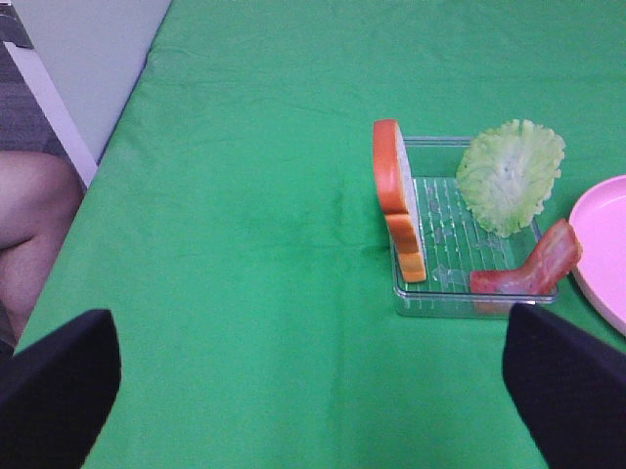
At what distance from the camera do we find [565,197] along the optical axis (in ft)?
1.72

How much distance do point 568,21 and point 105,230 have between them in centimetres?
72.0

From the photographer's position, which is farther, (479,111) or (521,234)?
(479,111)

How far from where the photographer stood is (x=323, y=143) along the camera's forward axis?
0.58 meters

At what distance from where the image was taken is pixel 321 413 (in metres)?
0.39

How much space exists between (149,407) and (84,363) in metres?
0.33

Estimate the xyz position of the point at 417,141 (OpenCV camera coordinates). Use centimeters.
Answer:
(11.4, -7.7, 51.8)

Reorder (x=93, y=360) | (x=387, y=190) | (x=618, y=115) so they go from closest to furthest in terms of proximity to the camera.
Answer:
(x=93, y=360)
(x=387, y=190)
(x=618, y=115)

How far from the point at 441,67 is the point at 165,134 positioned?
0.38 meters

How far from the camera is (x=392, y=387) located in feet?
1.32

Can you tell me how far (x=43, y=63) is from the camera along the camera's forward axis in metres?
0.48

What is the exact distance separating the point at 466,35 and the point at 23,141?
1.34 metres

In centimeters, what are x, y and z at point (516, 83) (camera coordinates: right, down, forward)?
(27.4, -17.3, 64.9)

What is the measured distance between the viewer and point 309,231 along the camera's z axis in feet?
1.65

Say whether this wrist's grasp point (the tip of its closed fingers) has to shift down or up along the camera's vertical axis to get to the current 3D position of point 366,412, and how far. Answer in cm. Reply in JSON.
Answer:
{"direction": "down", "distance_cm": 13.0}

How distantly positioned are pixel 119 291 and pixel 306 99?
33.4 centimetres

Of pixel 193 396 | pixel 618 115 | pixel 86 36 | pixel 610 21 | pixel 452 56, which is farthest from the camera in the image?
pixel 610 21

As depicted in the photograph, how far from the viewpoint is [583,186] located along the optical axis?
0.53 metres

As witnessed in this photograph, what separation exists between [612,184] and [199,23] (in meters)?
0.60

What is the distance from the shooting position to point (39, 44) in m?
0.47

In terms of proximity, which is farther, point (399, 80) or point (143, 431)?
point (399, 80)

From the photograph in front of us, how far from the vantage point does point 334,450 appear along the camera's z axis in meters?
0.38

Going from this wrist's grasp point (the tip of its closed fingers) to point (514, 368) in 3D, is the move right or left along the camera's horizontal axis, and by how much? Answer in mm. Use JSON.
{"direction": "right", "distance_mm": 49}

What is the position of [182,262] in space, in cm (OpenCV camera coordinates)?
(-12.8, 4.9, 48.1)

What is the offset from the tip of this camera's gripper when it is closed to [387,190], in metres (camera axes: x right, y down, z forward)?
(0.060, -0.050, 0.256)

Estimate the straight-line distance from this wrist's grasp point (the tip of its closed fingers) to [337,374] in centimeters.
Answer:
30.9

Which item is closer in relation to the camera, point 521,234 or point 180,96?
point 521,234
